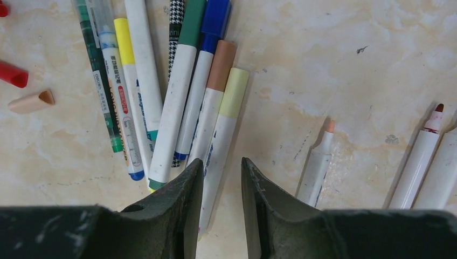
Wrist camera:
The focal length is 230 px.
| forward reach from the jaw tips to the brown cap located at (226, 49) (cm) | 5.1 |
| gripper lateral delta to the white pen barrel located at (419, 157) (cm; count right as positive) | 11.6 |
